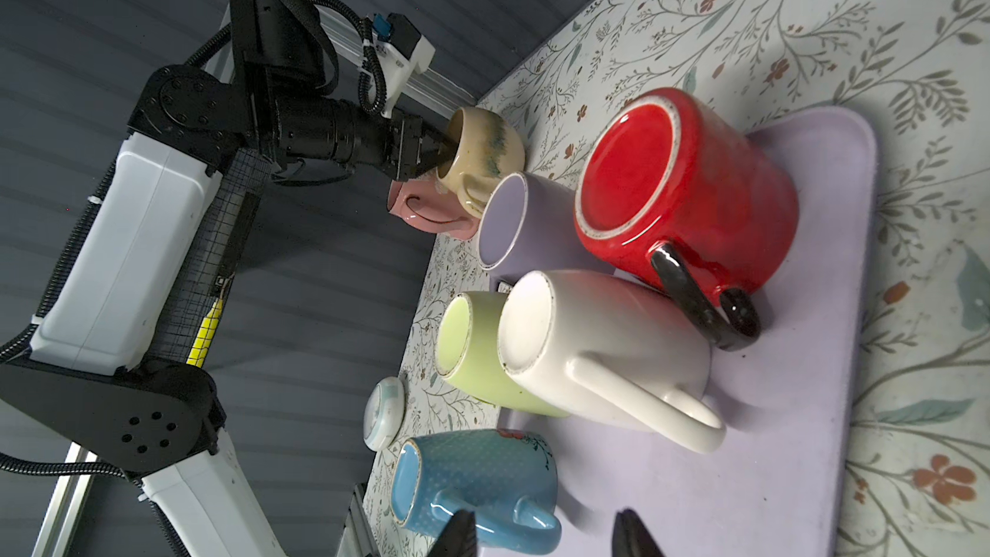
Question: With sorted(objs, key=lambda o: o.x), would the handle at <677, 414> appear before or after a detection at the image's centre column?
Answer: after

Question: If this photo were printed on thin paper and viewed through the back against a light, would the handle appear to the right or left of the beige mug at <492, 152>?
Answer: left

Question: Splitting the image down the middle and listing items per half, on which half's list, left or right, does the tray at <739, 510> appear?
Answer: right

Question: Taking image rows numbered from the bottom, is the row of the beige mug at <492, 152> minus the row of the handle positive or negative?
Answer: positive

Question: If y counts upward from the bottom of the image, does max(y of the beige mug at <492, 152>, y of the cream mug at <602, 348>) equal the y of the beige mug at <492, 152>?
Answer: yes

Question: Would turning the camera to the right make the tray at <739, 510> drift toward the edge of the frame?
Answer: no

